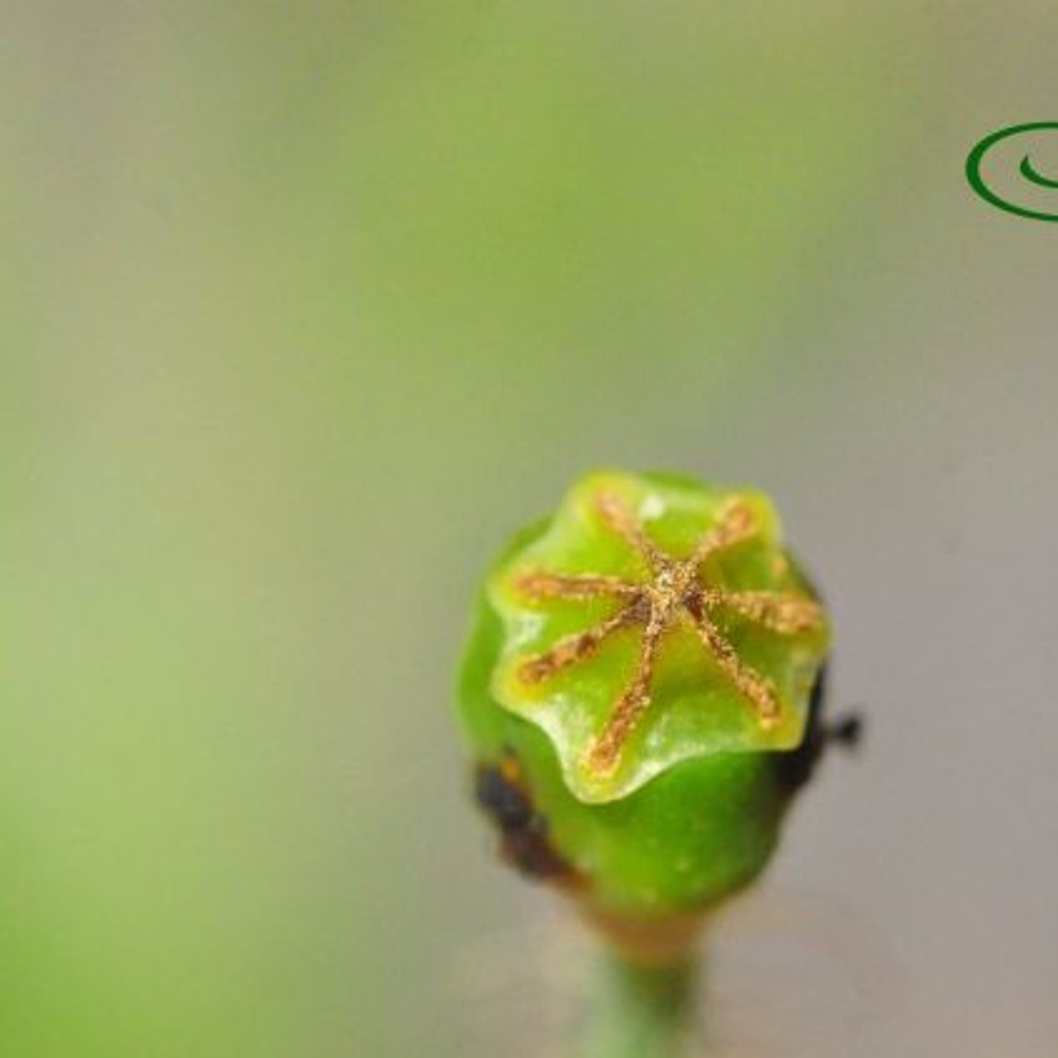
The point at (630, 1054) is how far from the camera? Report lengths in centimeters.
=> approximately 9.3 cm
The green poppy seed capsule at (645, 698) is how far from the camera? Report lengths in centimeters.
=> approximately 7.5 cm
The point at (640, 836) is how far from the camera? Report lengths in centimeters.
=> approximately 7.6 cm
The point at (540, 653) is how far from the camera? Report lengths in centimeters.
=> approximately 7.6 cm
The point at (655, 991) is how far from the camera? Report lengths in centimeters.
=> approximately 9.1 cm
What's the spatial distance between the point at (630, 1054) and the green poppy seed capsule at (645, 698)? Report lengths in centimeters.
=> approximately 2.1 cm
